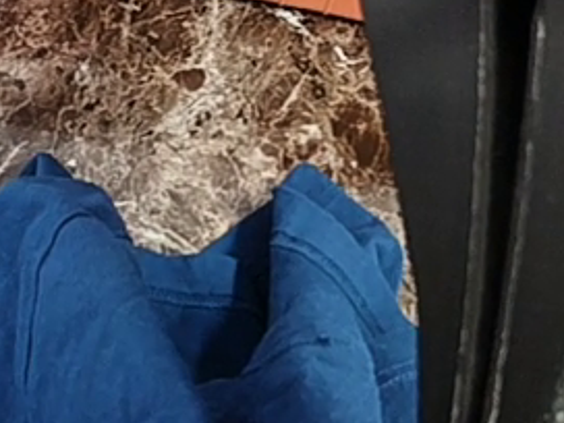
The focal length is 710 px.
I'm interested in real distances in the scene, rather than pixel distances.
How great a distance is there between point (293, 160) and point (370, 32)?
10.48 inches

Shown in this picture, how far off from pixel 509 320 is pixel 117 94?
0.998 feet

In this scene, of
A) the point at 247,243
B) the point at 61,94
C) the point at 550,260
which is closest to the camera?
the point at 550,260

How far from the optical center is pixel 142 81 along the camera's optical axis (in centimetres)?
35.6

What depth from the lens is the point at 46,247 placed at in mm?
248

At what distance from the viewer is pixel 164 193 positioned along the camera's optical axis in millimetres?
324

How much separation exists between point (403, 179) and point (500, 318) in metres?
0.019

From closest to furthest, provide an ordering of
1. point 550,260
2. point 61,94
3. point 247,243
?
point 550,260, point 247,243, point 61,94

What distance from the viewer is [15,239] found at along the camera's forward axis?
25.3 cm

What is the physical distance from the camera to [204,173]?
1.093ft

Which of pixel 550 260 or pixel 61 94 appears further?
pixel 61 94

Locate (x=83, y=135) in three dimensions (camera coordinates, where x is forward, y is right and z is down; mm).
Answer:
(332, -95, -36)

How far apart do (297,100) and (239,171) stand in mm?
57

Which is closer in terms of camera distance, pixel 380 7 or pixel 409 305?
pixel 380 7

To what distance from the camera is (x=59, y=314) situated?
9.31 inches

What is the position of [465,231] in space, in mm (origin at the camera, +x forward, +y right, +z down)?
(75, 20, 2)

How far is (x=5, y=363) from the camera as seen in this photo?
24.2 centimetres

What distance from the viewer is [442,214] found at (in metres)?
0.077

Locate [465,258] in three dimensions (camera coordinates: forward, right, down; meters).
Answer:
(0.075, 0.020, 0.005)

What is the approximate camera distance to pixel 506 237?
0.075 metres
